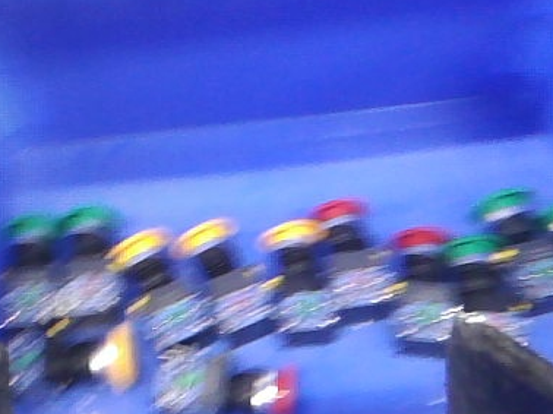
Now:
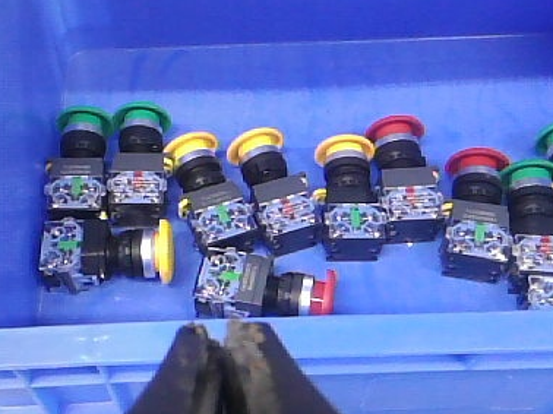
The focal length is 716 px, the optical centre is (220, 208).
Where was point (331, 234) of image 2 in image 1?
[283, 327]
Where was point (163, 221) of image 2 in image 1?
[119, 327]
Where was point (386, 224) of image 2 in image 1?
[337, 311]
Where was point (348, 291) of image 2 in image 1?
[307, 378]
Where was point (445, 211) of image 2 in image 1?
[394, 292]
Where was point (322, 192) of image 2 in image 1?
[274, 281]
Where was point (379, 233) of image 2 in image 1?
[331, 320]
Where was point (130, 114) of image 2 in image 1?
[79, 216]
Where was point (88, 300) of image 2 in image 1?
out of view
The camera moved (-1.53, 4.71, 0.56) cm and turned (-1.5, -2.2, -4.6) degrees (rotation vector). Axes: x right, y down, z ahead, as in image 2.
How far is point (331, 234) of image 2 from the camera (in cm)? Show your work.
Same point in image 1: (283, 327)
Lens distortion: small
Corrected for the turn = (283, 327) rotated by (1.5, 2.2, 4.6) degrees = (301, 314)
Shift in y = 314 - 234 = 80 px
Pixels from centre = 314 - 208 = 106 px
Depth = (focal length · move down - pixels from centre · move ahead) / shift = (716 · 4.71 - 106 · 0.56) / 80 = (3372.36 - 59.36) / 80 = 3313 / 80 = 41.4 cm
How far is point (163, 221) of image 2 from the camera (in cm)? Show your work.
Same point in image 1: (119, 327)
Lens distortion: small
Corrected for the turn = (119, 327) rotated by (1.5, 2.2, 4.6) degrees = (139, 300)
Shift in y = 300 - 221 = 79 px
Pixels from centre = 300 - 208 = 92 px
Depth = (focal length · move down - pixels from centre · move ahead) / shift = (716 · 4.71 - 92 · 0.56) / 79 = (3372.36 - 51.52) / 79 = 3320.84 / 79 = 42.0 cm
